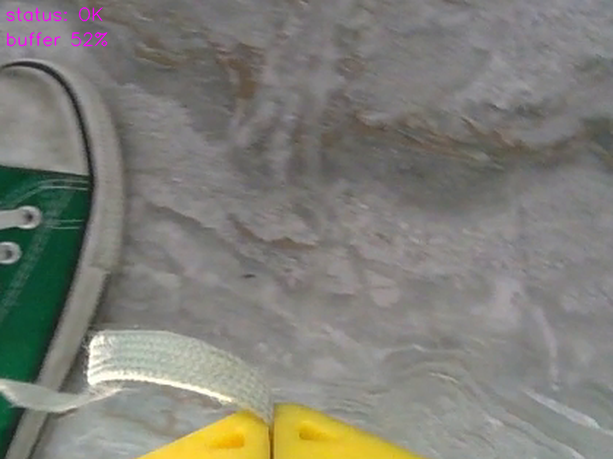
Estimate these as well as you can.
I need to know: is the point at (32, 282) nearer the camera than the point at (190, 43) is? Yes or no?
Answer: Yes
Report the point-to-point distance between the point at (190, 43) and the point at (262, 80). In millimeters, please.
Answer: 44
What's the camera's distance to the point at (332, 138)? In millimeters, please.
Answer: 253
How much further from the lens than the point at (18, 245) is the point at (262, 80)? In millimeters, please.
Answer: 40
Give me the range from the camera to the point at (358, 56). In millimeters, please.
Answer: 261
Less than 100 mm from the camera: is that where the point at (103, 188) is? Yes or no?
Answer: No
